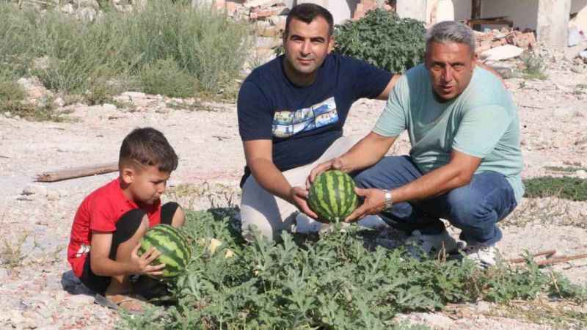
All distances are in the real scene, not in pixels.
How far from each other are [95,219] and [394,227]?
216 centimetres

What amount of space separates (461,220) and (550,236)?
131 centimetres

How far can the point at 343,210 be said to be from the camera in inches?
186

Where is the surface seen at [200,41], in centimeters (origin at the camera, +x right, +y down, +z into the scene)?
(-138, -184, 1263)

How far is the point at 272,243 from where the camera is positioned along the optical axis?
14.5 ft

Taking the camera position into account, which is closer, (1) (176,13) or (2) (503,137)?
(2) (503,137)

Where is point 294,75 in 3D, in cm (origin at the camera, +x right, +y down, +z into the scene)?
(1, -56, 531)

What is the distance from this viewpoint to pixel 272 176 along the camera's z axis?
4965mm

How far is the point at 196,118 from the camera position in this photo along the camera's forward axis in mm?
10438

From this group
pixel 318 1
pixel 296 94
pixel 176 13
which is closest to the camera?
pixel 296 94

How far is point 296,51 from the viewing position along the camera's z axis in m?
5.15

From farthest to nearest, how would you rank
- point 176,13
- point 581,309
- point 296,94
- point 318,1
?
point 318,1
point 176,13
point 296,94
point 581,309

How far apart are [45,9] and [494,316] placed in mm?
12812

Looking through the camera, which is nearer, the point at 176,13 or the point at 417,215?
the point at 417,215

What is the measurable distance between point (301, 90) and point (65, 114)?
565cm

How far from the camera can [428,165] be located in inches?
208

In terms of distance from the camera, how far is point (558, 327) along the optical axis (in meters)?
4.27

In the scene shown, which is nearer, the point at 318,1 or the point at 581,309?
the point at 581,309

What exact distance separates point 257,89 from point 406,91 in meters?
0.92

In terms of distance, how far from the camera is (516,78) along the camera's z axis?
564 inches

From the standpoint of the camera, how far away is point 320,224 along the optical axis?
19.1 feet

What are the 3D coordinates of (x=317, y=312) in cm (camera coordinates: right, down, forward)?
(11, 68, 391)

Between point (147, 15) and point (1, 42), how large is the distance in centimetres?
239
